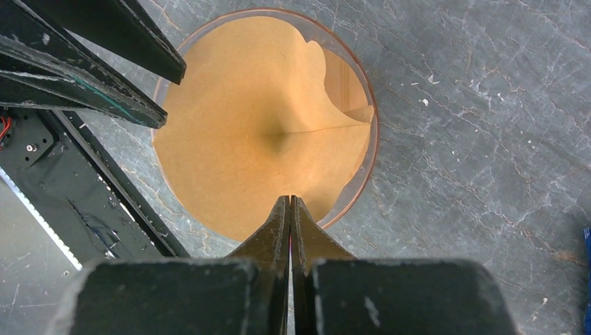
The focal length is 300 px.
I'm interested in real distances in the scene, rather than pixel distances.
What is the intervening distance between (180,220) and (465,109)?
0.372 m

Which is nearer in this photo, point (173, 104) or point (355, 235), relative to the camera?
point (173, 104)

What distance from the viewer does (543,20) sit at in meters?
0.302

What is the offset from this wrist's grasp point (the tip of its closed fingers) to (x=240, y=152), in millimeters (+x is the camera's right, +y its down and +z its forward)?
(-32, -28, 42)

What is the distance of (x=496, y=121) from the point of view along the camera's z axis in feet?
1.057

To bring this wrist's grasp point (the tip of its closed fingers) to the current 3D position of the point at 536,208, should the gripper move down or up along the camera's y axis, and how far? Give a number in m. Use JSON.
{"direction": "down", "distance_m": 0.027}

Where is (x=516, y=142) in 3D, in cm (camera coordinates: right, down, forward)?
(24.0, -2.8, 32.3)

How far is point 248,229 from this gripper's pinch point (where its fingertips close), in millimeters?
27

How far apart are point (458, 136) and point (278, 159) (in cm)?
23.5

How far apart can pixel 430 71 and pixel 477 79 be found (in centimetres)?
4.9

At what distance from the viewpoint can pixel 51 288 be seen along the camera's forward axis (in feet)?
1.465

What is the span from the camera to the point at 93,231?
1.374 ft

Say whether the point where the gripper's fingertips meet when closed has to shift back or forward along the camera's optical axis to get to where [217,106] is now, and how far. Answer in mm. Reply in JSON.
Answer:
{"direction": "forward", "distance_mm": 24}

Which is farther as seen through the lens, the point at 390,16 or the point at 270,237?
the point at 390,16

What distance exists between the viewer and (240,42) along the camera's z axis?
0.151m

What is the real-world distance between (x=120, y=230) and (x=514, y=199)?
0.498 meters

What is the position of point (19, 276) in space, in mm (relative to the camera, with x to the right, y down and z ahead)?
(-417, 164, 453)

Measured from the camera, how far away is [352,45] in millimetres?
333

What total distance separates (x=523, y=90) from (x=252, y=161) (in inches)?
11.98

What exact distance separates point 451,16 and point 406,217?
224 mm

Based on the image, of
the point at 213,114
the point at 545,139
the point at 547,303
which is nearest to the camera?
the point at 213,114

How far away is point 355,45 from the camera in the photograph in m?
0.333

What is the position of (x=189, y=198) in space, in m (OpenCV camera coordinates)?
(-0.056, 0.016, 0.161)

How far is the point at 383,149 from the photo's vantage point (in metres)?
0.345

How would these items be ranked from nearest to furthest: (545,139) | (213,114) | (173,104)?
(173,104) < (213,114) < (545,139)

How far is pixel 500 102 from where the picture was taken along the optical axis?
1.047 ft

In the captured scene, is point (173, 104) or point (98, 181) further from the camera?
point (98, 181)
